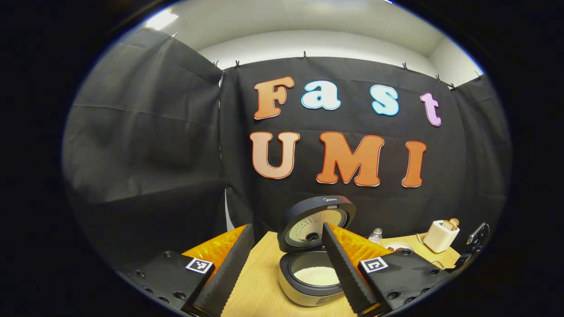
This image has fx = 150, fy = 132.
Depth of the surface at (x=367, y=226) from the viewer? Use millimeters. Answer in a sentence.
The estimated depth of the surface at (x=367, y=226) from the camera is 706 millimeters.
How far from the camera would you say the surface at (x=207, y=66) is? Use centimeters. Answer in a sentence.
The range from the camera to the surface at (x=207, y=66) is 80.1 centimeters.
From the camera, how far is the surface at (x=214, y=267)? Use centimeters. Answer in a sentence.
The surface at (x=214, y=267) lies at roughly 6.2 centimeters from the camera.
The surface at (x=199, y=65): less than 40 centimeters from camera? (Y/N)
N.
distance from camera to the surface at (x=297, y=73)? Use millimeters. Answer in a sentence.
The surface at (x=297, y=73) lies at roughly 840 millimeters from the camera.
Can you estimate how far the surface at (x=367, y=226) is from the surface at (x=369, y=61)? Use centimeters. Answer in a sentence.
Between the surface at (x=369, y=61) and the surface at (x=367, y=226), the distance is 123.2 centimeters.
